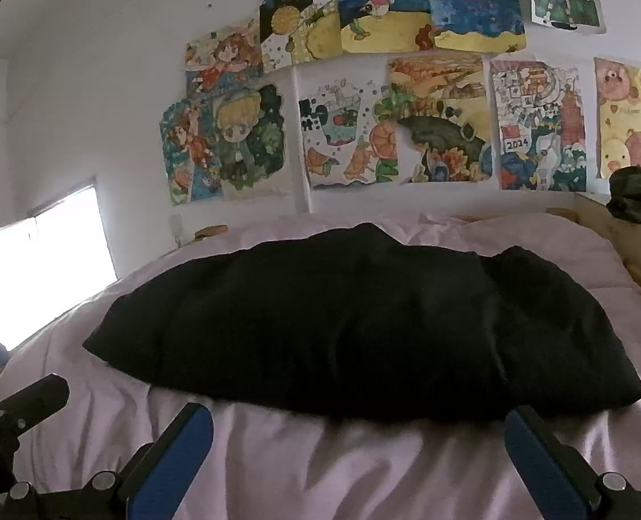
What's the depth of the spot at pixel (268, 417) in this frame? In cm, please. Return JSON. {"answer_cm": 25.8}
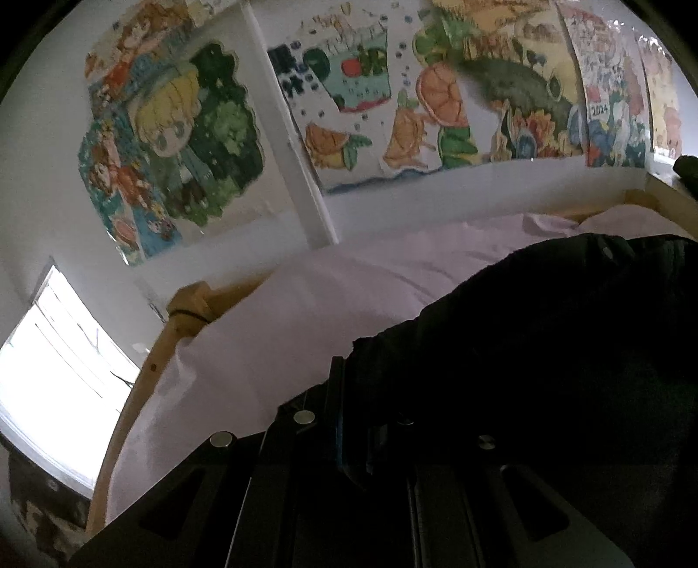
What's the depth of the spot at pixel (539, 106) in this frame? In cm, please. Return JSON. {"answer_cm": 28.4}
